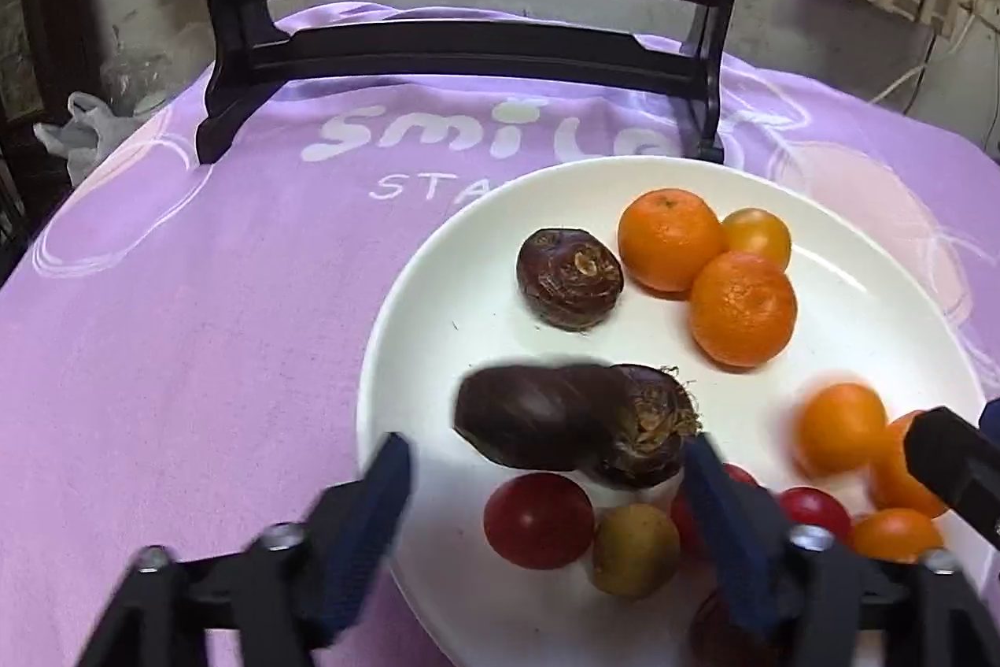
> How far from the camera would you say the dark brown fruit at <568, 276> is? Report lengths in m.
Depth: 0.184 metres.
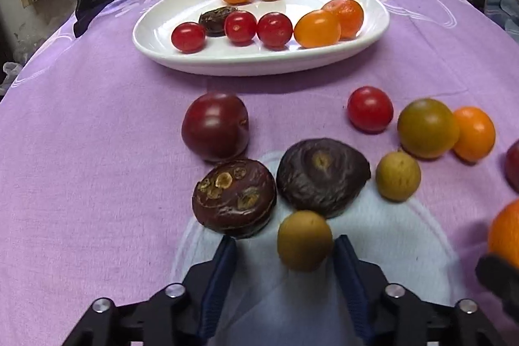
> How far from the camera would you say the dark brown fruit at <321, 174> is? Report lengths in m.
Depth: 0.123 metres.
